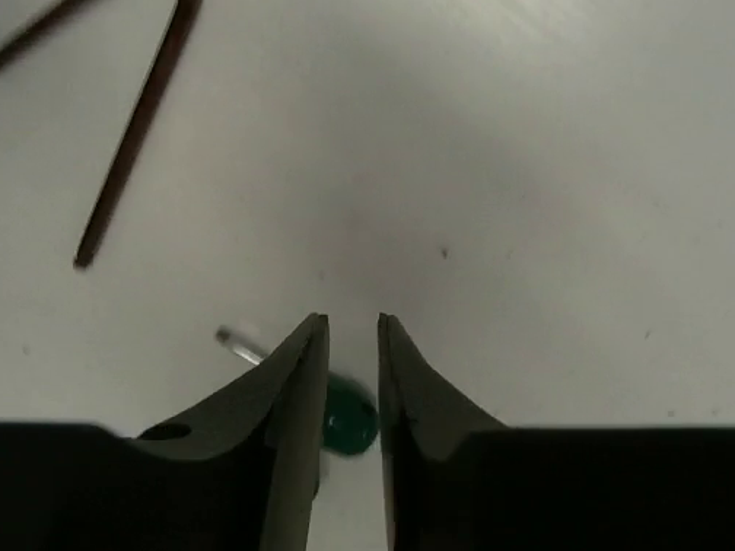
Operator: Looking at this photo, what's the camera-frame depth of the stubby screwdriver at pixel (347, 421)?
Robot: The stubby screwdriver at pixel (347, 421) sits about 29 centimeters away.
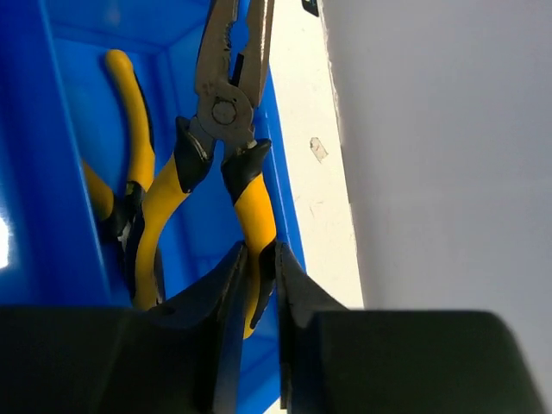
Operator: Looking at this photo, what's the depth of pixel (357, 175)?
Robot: Pixel (357, 175) sits about 43 centimeters away.
